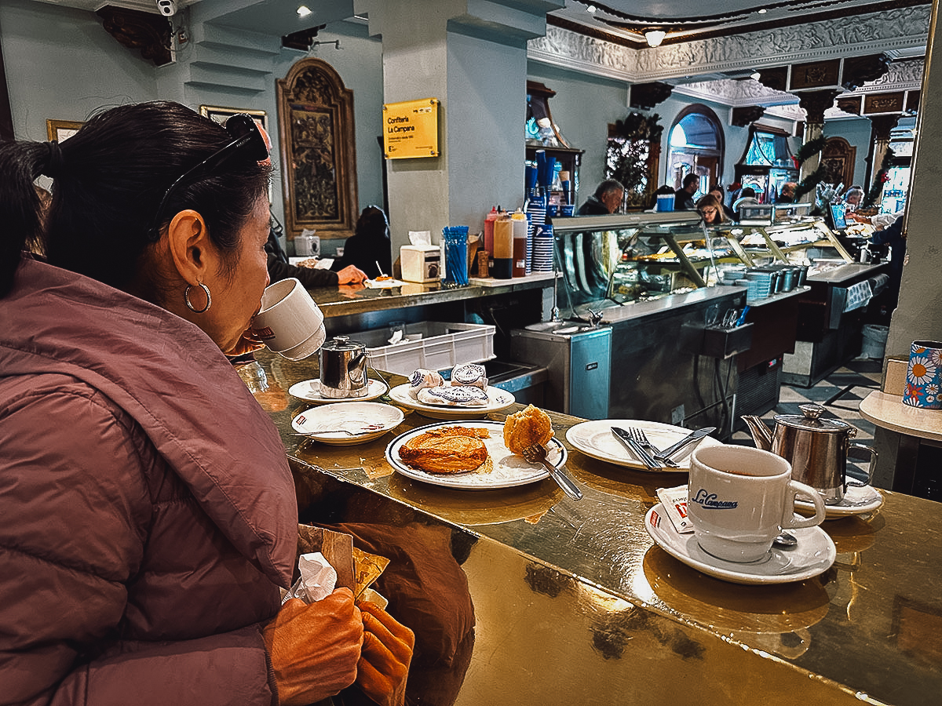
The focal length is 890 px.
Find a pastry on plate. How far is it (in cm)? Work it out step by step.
Position in the image: (446, 450)
Endpoints: (399, 453), (486, 447)
Span in pixels = √((486 - 399)² + (453 - 447)²) = 87 px
Physical span ≈ 9.6 cm
Depth = focal length × physical span / span in pixels = 890 × 9.6 / 87 = 98.2 cm
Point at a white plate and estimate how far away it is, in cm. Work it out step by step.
Position in the image: (752, 573)
Endpoints: (651, 538), (833, 563)
Span in pixels = √((833 - 651)² + (563 - 538)²) = 184 px
Physical span ≈ 15.6 cm
Depth = focal length × physical span / span in pixels = 890 × 15.6 / 184 = 75.5 cm
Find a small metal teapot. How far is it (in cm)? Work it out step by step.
Position in the image: (812, 448)
Endpoints: (743, 415), (870, 481)
Span in pixels = √((870 - 743)² + (481 - 415)²) = 143 px
Physical span ≈ 13.9 cm
Depth = focal length × physical span / span in pixels = 890 × 13.9 / 143 = 86.5 cm
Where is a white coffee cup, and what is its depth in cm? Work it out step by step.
Position in the image: (744, 500)
Endpoints: (687, 489), (823, 518)
Span in pixels = √((823 - 687)² + (518 - 489)²) = 139 px
Physical span ≈ 11.7 cm
Depth = focal length × physical span / span in pixels = 890 × 11.7 / 139 = 74.9 cm
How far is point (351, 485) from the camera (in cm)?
97.0
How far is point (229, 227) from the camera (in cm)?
79.8
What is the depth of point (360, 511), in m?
0.961
